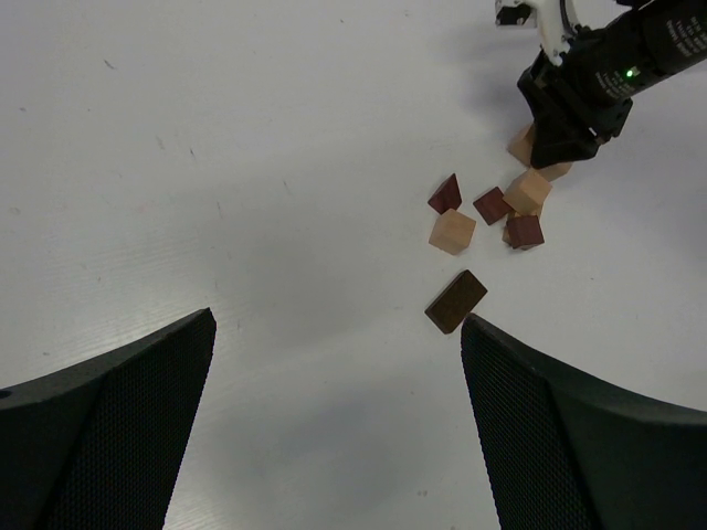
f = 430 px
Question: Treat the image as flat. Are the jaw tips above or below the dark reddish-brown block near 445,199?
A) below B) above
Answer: A) below

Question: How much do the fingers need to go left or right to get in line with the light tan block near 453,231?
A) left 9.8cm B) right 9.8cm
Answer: B) right 9.8cm

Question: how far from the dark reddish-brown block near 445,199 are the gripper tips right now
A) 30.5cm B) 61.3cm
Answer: A) 30.5cm

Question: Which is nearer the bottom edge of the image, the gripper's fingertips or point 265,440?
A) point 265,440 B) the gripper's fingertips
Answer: A) point 265,440

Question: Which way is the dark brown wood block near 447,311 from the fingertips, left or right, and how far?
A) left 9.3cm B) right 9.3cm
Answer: B) right 9.3cm

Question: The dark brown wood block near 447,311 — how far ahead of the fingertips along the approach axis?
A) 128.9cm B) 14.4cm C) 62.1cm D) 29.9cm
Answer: B) 14.4cm

